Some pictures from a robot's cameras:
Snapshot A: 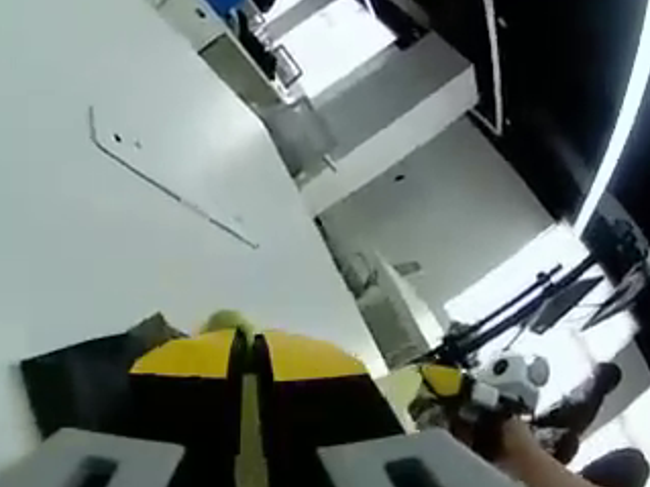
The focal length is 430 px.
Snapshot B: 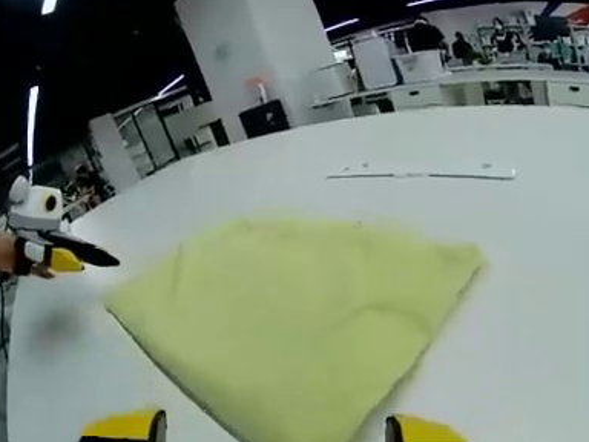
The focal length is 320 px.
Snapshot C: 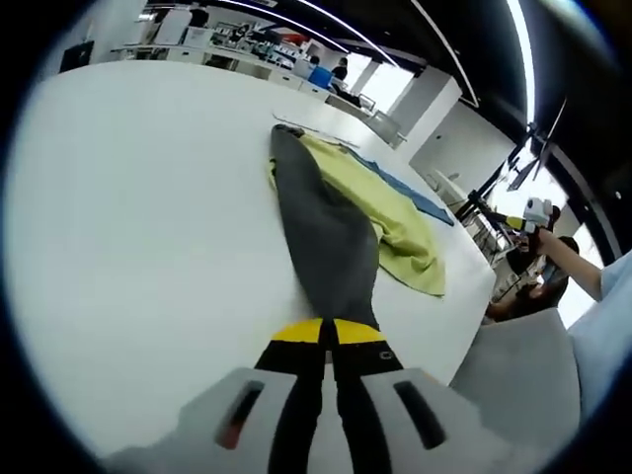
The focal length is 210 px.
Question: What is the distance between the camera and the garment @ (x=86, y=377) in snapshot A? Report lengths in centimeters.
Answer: 18.3 centimetres

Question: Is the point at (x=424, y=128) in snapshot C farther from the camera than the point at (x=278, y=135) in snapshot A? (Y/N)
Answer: Y

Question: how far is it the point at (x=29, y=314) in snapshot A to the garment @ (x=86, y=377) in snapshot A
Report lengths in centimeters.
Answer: 4.3 centimetres

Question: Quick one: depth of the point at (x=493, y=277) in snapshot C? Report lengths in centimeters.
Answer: 56.1 centimetres

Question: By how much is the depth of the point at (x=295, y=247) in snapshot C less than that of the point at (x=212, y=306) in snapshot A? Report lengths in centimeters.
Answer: 17.9 centimetres

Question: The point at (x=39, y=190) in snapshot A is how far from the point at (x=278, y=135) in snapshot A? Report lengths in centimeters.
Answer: 282.3 centimetres

